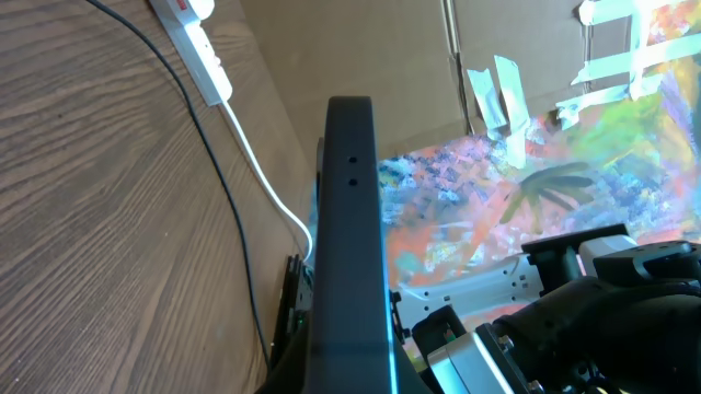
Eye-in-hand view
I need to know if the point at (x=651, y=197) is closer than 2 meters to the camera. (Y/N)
Y

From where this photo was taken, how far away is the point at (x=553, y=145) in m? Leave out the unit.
1.000

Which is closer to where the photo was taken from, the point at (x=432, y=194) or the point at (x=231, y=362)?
point at (x=231, y=362)

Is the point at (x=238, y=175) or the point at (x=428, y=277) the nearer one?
point at (x=238, y=175)

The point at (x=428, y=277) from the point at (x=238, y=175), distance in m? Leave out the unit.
0.905

